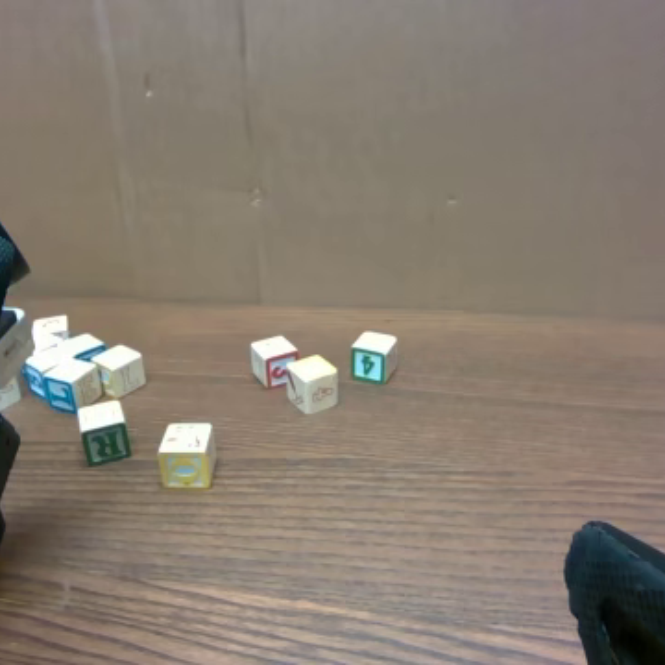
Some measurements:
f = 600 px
Given the cream cube @ (189, 446) and the red-and-white cube @ (272, 351), the farther one from the lens is the red-and-white cube.
The cream cube @ (189, 446) is approximately 0.036 metres in width.
